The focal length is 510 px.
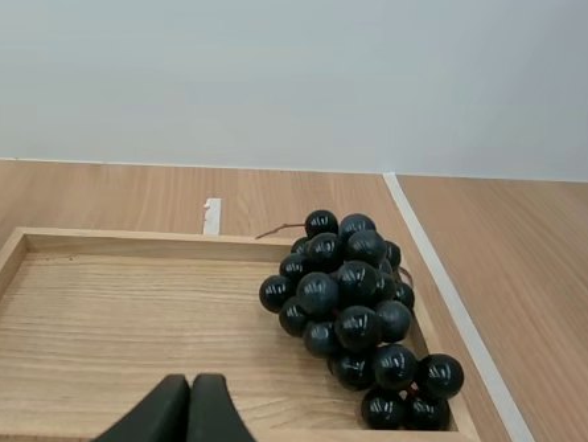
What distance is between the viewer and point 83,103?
0.443m

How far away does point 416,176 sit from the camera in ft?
1.666

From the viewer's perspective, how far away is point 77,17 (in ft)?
1.331

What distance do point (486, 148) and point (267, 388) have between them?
13.62 inches

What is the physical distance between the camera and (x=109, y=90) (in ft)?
1.440

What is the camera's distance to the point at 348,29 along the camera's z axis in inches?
16.99

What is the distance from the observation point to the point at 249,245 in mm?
342

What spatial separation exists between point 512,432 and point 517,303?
0.113 m

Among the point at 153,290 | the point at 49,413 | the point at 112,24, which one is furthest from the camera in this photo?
the point at 112,24

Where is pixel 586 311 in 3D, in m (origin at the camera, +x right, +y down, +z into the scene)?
(0.195, 0.061, 0.354)

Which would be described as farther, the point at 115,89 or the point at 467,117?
the point at 467,117

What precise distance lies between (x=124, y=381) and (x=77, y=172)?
262 mm

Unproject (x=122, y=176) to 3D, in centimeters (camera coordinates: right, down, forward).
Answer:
(-15.5, -4.0, 45.3)

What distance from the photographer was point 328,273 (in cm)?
28.3

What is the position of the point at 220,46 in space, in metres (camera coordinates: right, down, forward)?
(-0.062, -0.143, 0.429)

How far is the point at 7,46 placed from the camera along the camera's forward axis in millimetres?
412

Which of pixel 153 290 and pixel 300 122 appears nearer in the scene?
pixel 153 290

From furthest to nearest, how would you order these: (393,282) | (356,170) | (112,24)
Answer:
1. (356,170)
2. (112,24)
3. (393,282)

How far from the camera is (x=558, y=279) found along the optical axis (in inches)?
15.07

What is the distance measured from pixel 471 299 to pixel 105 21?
1.146 feet

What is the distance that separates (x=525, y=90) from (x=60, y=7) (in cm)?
39.8

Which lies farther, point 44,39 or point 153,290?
point 44,39

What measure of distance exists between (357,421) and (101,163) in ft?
1.129
